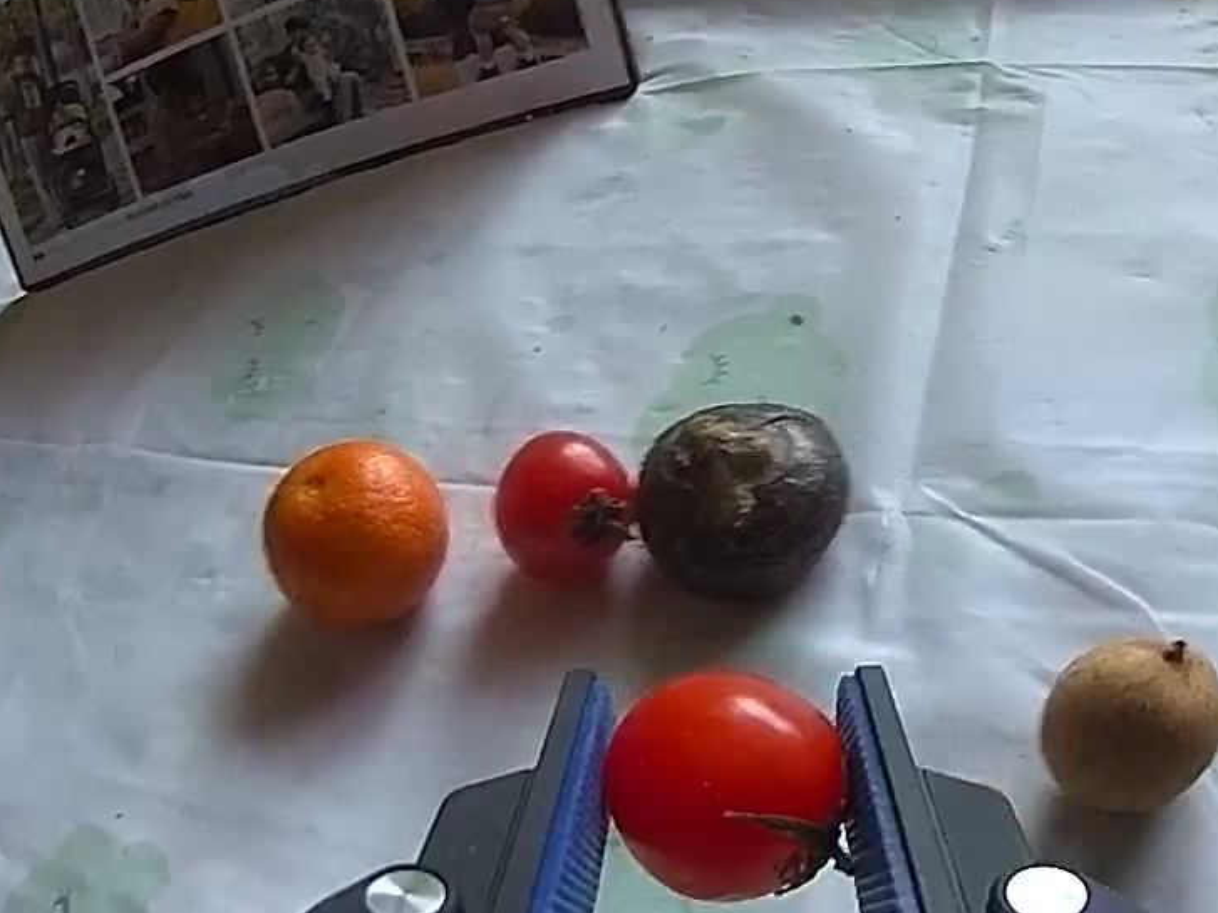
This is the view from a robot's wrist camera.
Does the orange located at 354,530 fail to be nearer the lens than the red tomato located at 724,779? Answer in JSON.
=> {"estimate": "yes"}
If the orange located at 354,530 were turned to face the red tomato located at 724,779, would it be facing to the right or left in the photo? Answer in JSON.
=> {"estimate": "right"}
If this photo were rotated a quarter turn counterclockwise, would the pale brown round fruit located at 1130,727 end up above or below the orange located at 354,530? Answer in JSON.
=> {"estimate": "above"}
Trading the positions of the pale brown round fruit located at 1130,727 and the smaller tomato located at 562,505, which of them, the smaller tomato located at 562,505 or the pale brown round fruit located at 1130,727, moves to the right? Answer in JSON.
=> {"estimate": "the smaller tomato"}
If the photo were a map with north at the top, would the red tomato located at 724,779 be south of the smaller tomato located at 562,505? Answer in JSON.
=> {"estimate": "yes"}
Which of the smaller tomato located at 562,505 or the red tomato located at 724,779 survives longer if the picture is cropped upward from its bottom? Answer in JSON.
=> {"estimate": "the smaller tomato"}
